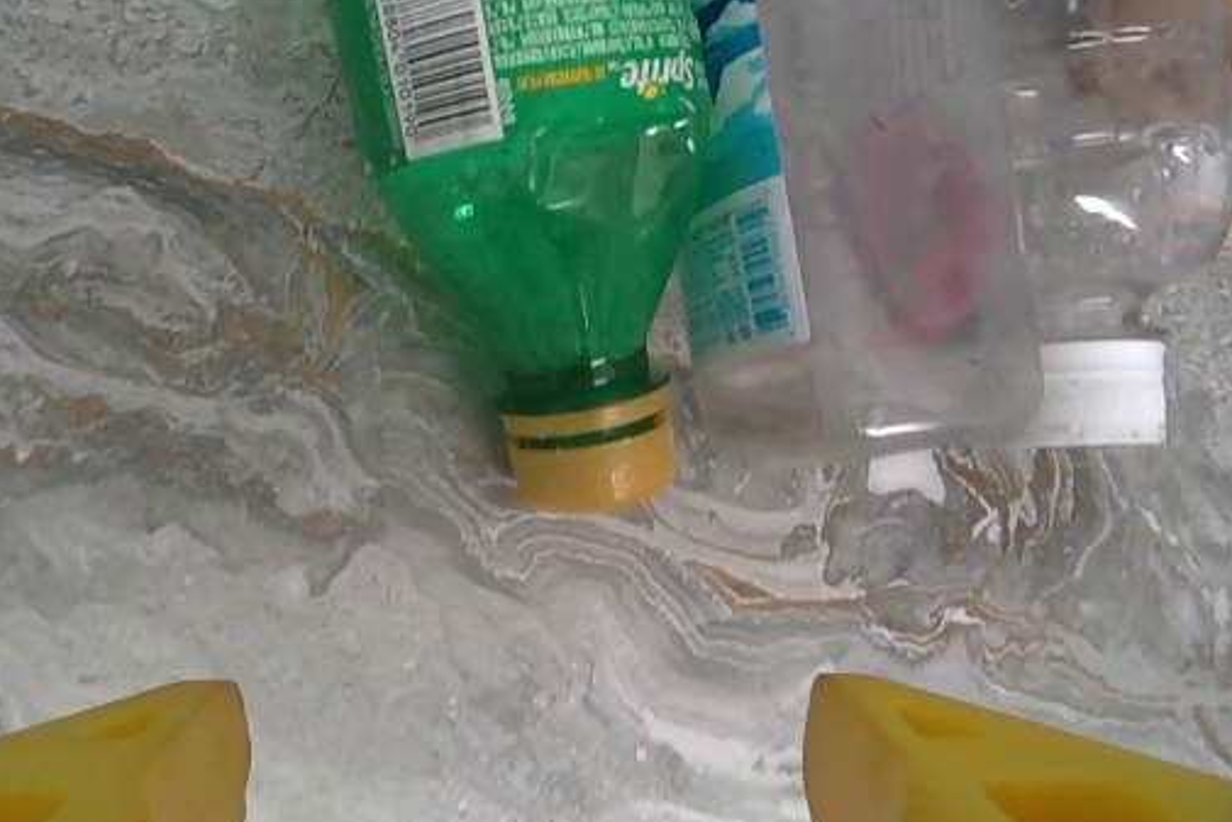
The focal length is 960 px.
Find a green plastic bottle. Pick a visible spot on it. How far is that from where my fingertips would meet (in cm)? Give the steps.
Where the fingertips would meet: at (522, 732), depth ≈ 9.3 cm
Green plastic bottle: at (511, 3), depth ≈ 13.6 cm
Ahead = object depth - fingertip depth = 13.6 - 9.3 = 4.3 cm
Right of the fingertips ≈ -0.1 cm
Down from the fingertips ≈ -8.8 cm
Straight-line distance = √(ahead² + right² + down²) = √(4.3² + (-0.1)² + (-8.8)²) = 9.8 cm
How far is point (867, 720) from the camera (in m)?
0.077
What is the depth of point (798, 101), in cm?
16.1
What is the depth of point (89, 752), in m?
0.074
